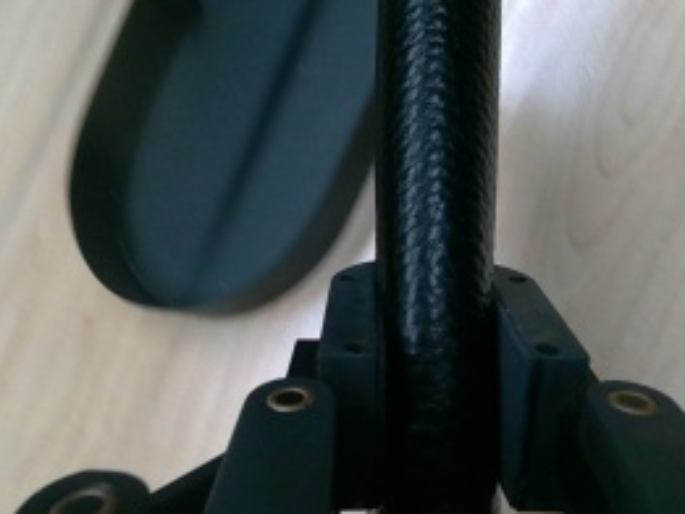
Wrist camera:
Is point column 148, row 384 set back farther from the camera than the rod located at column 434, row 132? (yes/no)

Yes

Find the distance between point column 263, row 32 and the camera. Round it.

0.30m

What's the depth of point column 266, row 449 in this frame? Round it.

0.06m

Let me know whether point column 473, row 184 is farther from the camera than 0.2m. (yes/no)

No

